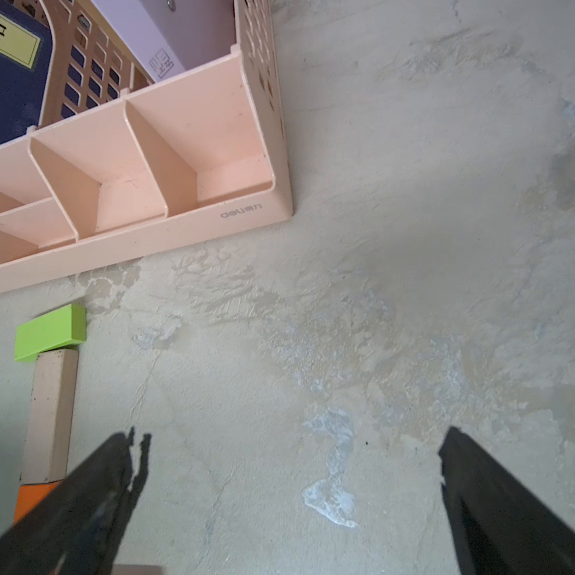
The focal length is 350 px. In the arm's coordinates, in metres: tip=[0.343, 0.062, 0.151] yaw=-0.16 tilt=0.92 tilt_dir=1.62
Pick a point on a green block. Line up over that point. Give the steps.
Green block: at (49, 331)
Going straight down, the gripper lands at: (346, 446)
Error right in the picture ~ -0.242 m
Error up in the picture ~ 0.079 m
Picture right, in the arm's axes = (cos(yaw), sin(yaw)) = (cos(-0.16), sin(-0.16)) = (0.987, -0.159)
Picture up, in the arm's axes = (-sin(yaw), cos(yaw)) = (0.159, 0.987)
Move = error right * picture right + error up * picture up = -0.242 * (0.987, -0.159) + 0.079 * (0.159, 0.987) = (-0.226, 0.116) m
Goal = tip + move = (0.343, 0.062) + (-0.226, 0.116) = (0.117, 0.178) m
Length of the move = sqrt((-0.226)**2 + 0.116**2) = 0.254 m
Lined up already (within 0.02 m)? 0.254 >= 0.02, so no
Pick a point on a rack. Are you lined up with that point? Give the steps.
Rack: at (99, 237)
Going straight down, the gripper lands at: (346, 446)
Error right in the picture ~ -0.171 m
Error up in the picture ~ 0.132 m
Picture right, in the arm's axes = (cos(yaw), sin(yaw)) = (cos(-0.16), sin(-0.16)) = (0.987, -0.159)
Picture up, in the arm's axes = (-sin(yaw), cos(yaw)) = (0.159, 0.987)
Move = error right * picture right + error up * picture up = -0.171 * (0.987, -0.159) + 0.132 * (0.159, 0.987) = (-0.148, 0.157) m
Goal = tip + move = (0.343, 0.062) + (-0.148, 0.157) = (0.195, 0.219) m
Length of the move = sqrt((-0.148)**2 + 0.157**2) = 0.216 m
Lined up (within 0.02 m)? 0.216 >= 0.02, so no
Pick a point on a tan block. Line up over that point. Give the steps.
Tan block: at (49, 417)
Going straight down, the gripper lands at: (346, 446)
Error right in the picture ~ -0.224 m
Error up in the picture ~ 0.015 m
Picture right, in the arm's axes = (cos(yaw), sin(yaw)) = (cos(-0.16), sin(-0.16)) = (0.987, -0.159)
Picture up, in the arm's axes = (-sin(yaw), cos(yaw)) = (0.159, 0.987)
Move = error right * picture right + error up * picture up = -0.224 * (0.987, -0.159) + 0.015 * (0.159, 0.987) = (-0.219, 0.050) m
Goal = tip + move = (0.343, 0.062) + (-0.219, 0.050) = (0.124, 0.112) m
Length of the move = sqrt((-0.219)**2 + 0.050**2) = 0.225 m
Lined up already (within 0.02 m)? 0.225 >= 0.02, so no
